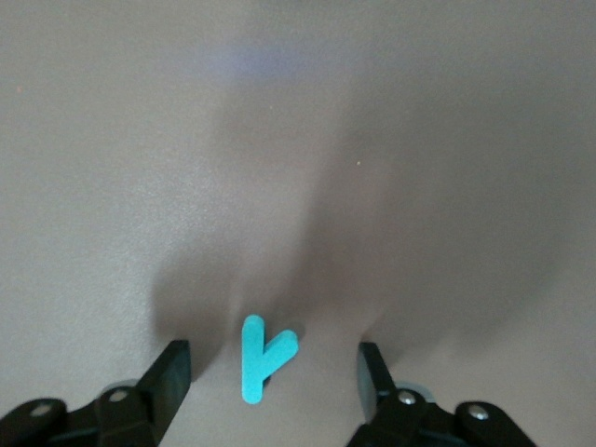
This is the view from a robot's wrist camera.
[request] Camera distance of the surface at (28,162)?
[reply] 13.9 centimetres.
[request] Guess how far the surface at (169,144) is from the lens.
[reply] 13.8 centimetres.
[request] Depth to the surface at (247,108), please.
[reply] 13.7 centimetres.
[request] Distance of the surface at (259,119) from the lens?
[reply] 13.7 centimetres.
